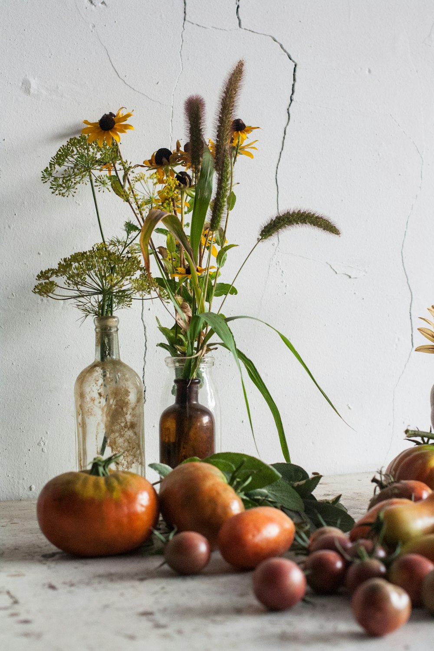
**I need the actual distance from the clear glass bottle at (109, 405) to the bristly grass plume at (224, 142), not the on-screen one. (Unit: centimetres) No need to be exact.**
25 cm or so.

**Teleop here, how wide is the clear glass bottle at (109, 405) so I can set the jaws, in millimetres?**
Around 59 mm across.

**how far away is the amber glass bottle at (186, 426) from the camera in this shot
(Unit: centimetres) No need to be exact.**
It's 75 cm away.

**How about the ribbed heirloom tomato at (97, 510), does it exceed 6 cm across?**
Yes.

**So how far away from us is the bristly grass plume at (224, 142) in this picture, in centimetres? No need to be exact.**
Close to 76 cm.

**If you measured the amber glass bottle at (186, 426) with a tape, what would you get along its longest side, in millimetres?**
My estimate is 72 mm.

